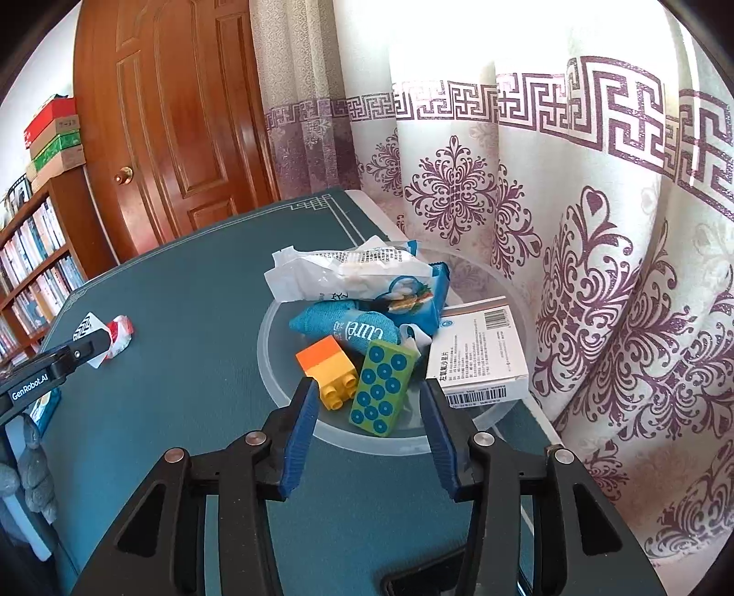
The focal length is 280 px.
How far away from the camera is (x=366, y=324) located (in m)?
0.199

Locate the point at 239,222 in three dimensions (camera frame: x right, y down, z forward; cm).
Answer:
(-25.2, -17.3, 49.2)

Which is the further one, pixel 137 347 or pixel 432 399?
pixel 137 347

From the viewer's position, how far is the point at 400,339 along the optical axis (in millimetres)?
191

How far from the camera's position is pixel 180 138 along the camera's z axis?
689 mm

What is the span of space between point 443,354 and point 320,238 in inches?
11.03

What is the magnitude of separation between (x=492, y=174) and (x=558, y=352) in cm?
24.5

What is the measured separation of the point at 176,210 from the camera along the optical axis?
2.743 ft

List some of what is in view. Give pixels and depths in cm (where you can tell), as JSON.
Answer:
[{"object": "snack bag", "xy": [353, 271], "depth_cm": 21.2}, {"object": "green dotted block", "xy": [383, 390], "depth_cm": 16.9}, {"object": "bookshelf", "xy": [36, 272]}, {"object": "blue pouch", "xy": [344, 328], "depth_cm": 20.6}, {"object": "orange-and-yellow brick", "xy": [327, 365], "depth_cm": 18.9}, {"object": "white box", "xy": [477, 353], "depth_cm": 16.7}]

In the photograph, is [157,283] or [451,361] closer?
[451,361]

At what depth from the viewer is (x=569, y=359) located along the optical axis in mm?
144

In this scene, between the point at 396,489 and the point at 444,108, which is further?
the point at 444,108

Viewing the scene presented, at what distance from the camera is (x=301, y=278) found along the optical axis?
0.211 metres

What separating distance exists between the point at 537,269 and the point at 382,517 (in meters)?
0.217

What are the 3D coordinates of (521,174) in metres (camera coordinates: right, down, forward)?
(0.123, -0.109, 0.185)

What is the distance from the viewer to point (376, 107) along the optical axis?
392 millimetres

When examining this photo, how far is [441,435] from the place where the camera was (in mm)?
82

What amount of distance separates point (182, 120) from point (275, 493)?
43.83 inches
